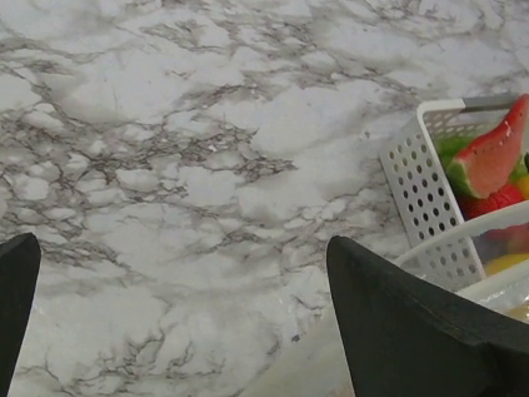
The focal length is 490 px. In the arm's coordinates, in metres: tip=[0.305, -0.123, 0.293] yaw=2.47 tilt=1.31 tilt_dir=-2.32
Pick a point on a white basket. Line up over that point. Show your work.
White basket: pixel (423, 197)
Where the gripper would land: (99, 347)
Offset right in the picture ≈ 0.295 m
Offset up in the picture ≈ 0.144 m
Picture right, in the arm's axes = (cos(yaw), sin(yaw)) = (cos(2.47), sin(2.47)) = (-0.783, 0.622)
Picture up, in the arm's axes = (-sin(yaw), cos(yaw)) = (-0.622, -0.783)
Move = offset right · picture right + offset up · picture up = 0.295 · (-0.783, 0.622) + 0.144 · (-0.622, -0.783) = (-0.321, 0.071) m
New position = tip + move = (0.305, -0.123) + (-0.321, 0.071) = (-0.016, -0.052) m
Distance to move = √((-0.321)² + 0.071²) = 0.329 m
Already lined up (within 0.02 m)? 0.329 ≥ 0.02, so no
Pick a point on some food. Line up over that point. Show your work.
Food: pixel (482, 167)
Where the gripper would land: (99, 347)
Offset right in the picture ≈ 0.324 m
Offset up in the picture ≈ 0.157 m
Picture right, in the arm's axes = (cos(yaw), sin(yaw)) = (cos(2.47), sin(2.47)) = (-0.783, 0.622)
Picture up, in the arm's axes = (-sin(yaw), cos(yaw)) = (-0.622, -0.783)
Move = offset right · picture right + offset up · picture up = 0.324 · (-0.783, 0.622) + 0.157 · (-0.622, -0.783) = (-0.351, 0.079) m
New position = tip + move = (0.305, -0.123) + (-0.351, 0.079) = (-0.046, -0.044) m
Distance to move = √((-0.351)² + 0.079²) = 0.360 m
Already lined up (within 0.02 m)? 0.360 ≥ 0.02, so no
